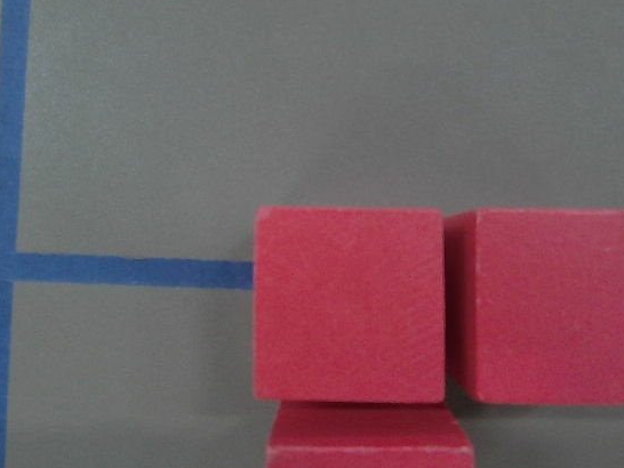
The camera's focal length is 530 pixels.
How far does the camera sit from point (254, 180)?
Close to 18.9 cm.
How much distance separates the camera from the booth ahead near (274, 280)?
I can't find the booth ahead in this picture.
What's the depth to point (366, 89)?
That's 18.9 cm.
